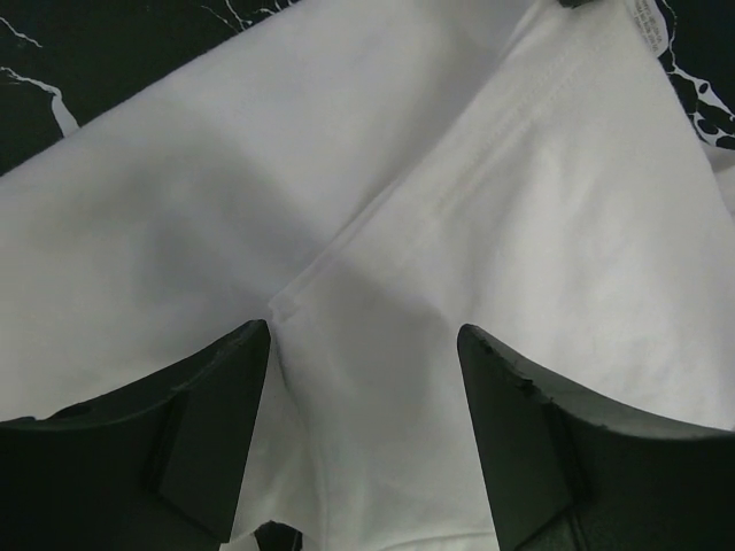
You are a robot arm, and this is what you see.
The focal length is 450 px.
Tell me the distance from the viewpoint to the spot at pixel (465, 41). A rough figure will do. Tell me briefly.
About 0.18 m.

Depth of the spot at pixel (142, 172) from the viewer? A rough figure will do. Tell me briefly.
It's 0.15 m away.

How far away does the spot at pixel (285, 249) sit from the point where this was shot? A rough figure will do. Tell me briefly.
Estimated at 0.16 m.

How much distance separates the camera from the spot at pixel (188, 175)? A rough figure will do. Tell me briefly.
Looks like 0.16 m.

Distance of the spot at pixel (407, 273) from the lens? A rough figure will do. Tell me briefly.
The spot at pixel (407, 273) sits about 0.16 m away.

